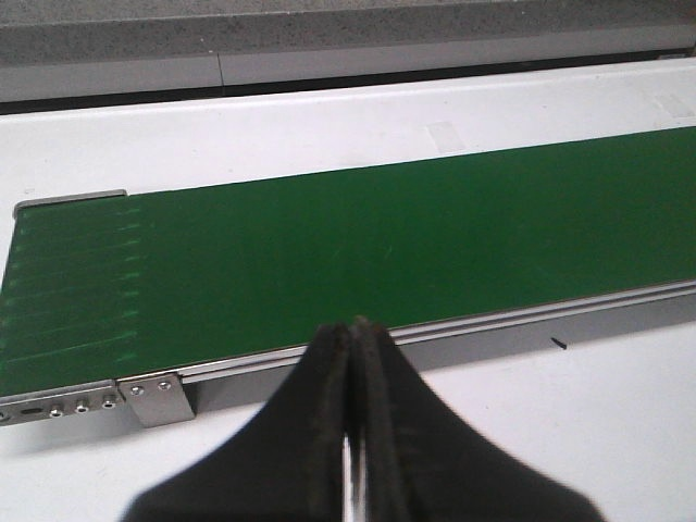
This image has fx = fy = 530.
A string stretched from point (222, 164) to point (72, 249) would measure 0.187 meters.
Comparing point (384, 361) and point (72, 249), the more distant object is point (72, 249).
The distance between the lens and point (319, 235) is 0.387 meters.
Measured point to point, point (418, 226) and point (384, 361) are 0.302 meters apart.
